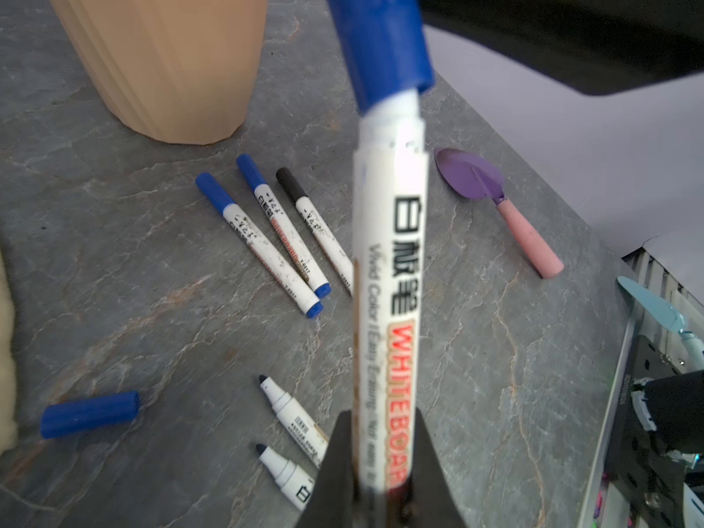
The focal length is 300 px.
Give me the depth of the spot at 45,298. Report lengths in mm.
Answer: 181 millimetres
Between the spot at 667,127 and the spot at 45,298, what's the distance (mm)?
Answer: 689 millimetres
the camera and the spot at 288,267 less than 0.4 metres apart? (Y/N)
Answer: Y
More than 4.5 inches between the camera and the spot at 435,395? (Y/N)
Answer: Y
